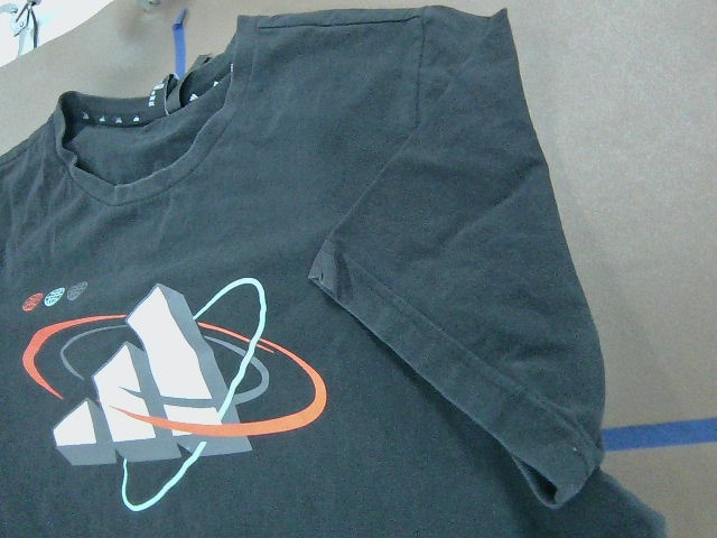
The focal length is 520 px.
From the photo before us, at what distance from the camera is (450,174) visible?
29.0cm

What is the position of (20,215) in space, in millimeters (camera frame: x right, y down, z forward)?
(-288, -44, 439)

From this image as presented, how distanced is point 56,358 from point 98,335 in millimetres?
42

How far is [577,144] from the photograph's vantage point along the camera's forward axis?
27.5 centimetres

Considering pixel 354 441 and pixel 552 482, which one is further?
pixel 354 441

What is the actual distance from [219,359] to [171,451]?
0.064 m

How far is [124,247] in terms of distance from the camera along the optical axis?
38.2 centimetres

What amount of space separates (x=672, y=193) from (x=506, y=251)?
0.272ft

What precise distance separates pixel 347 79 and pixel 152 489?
0.946ft

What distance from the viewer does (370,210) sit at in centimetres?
30.4

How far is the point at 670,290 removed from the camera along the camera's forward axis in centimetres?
24.1

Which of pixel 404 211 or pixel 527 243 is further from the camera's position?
pixel 404 211

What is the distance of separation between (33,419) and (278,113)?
283 mm

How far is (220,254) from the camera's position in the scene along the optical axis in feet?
1.132

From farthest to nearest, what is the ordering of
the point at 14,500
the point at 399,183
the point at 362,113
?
the point at 14,500, the point at 362,113, the point at 399,183

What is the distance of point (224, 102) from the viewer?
37.4cm

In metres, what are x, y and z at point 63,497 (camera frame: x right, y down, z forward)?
(-0.200, 0.155, 0.347)

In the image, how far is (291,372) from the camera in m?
0.304

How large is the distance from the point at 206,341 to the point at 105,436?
0.322 ft

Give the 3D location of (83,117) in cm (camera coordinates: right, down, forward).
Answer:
(-23.0, -12.5, 43.1)

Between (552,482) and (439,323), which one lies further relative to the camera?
(439,323)

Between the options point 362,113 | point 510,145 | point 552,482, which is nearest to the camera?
point 552,482

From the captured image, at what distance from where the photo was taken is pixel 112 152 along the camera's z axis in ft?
1.324
